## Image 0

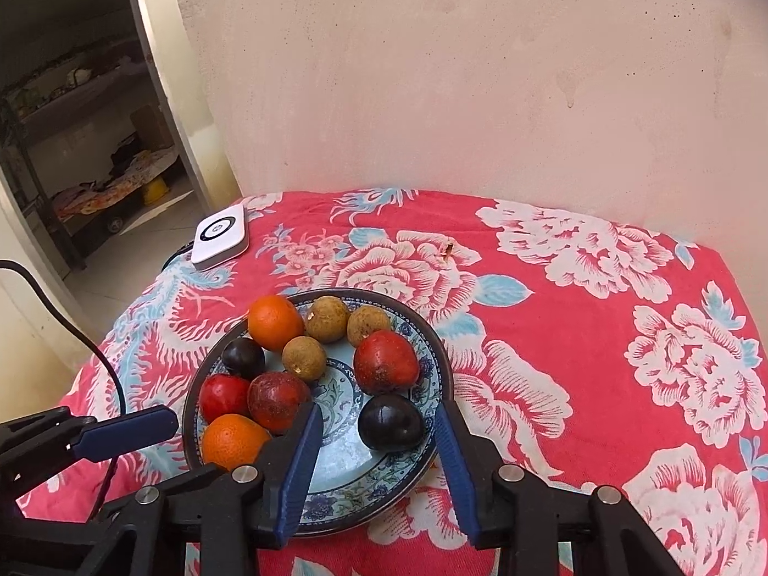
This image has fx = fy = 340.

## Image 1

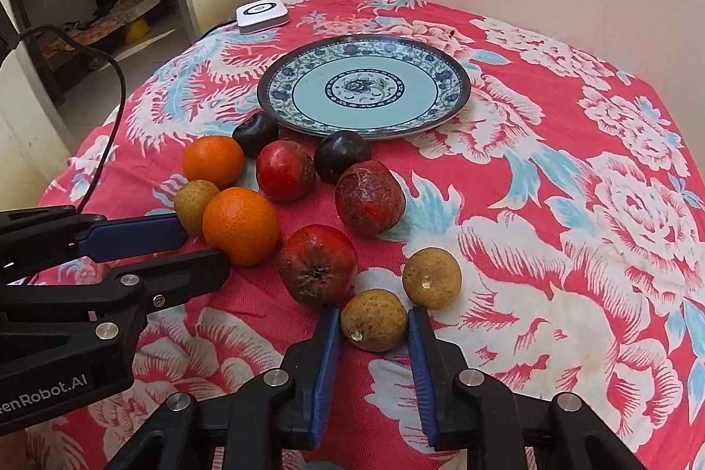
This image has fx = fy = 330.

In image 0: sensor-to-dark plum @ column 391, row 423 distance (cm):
13.5
